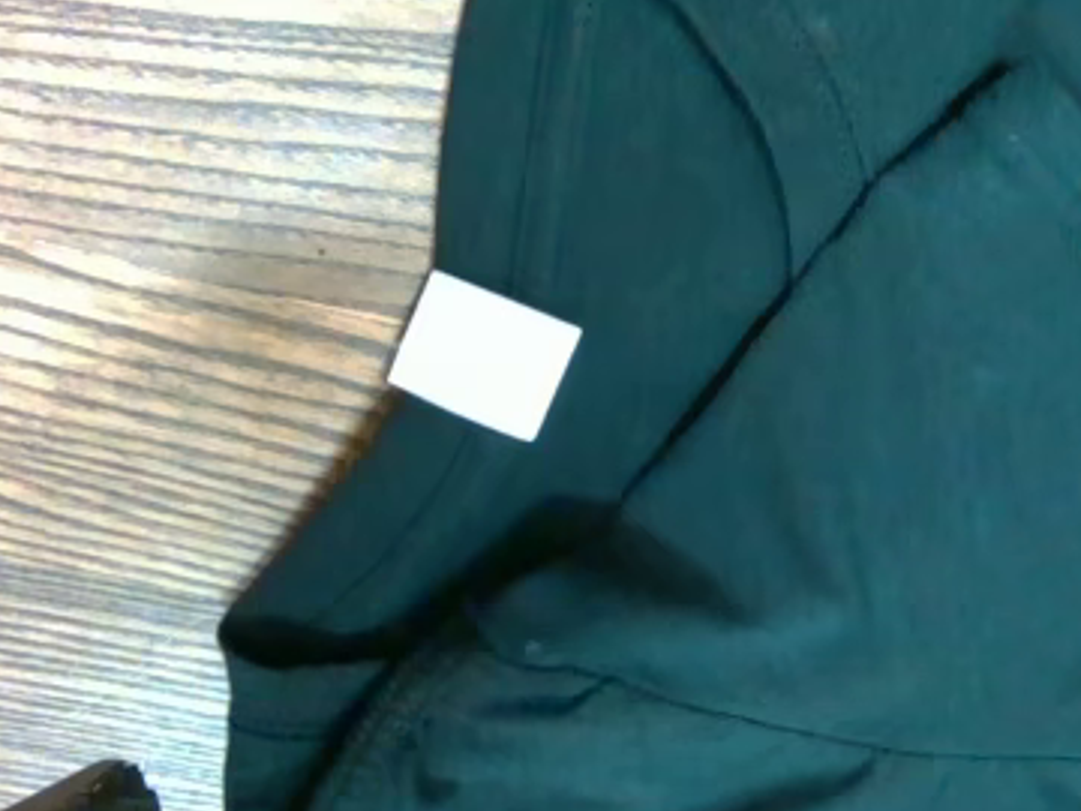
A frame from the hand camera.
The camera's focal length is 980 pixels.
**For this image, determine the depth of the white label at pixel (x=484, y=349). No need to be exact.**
Looks like 21 centimetres.

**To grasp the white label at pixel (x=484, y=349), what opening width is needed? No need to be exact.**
roughly 3 centimetres

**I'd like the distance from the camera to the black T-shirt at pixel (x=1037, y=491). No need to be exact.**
The black T-shirt at pixel (x=1037, y=491) sits about 23 centimetres away.

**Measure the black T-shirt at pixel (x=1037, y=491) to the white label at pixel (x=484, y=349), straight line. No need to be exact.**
I get 14 centimetres.

